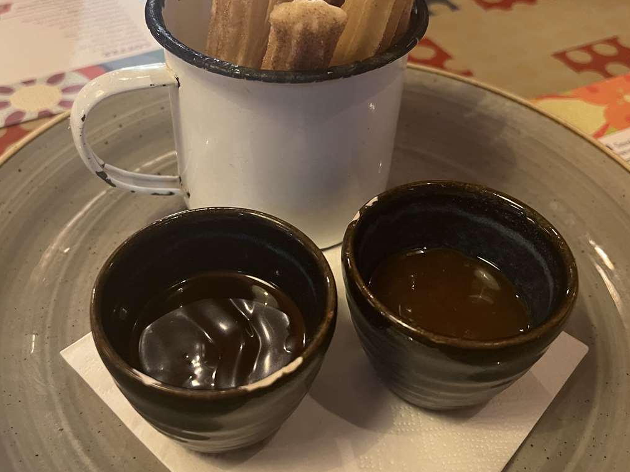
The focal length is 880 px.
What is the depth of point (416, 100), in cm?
38.0
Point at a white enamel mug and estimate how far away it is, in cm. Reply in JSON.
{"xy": [259, 120], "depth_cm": 26.9}
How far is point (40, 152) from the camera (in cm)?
34.2
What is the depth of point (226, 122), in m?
0.274
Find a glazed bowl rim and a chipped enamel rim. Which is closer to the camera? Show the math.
Glazed bowl rim: pixel (241, 388), depth ~ 22.1 cm
Chipped enamel rim: pixel (257, 74), depth ~ 25.4 cm
Comparison: 22.1 < 25.4
Closer to the camera: glazed bowl rim
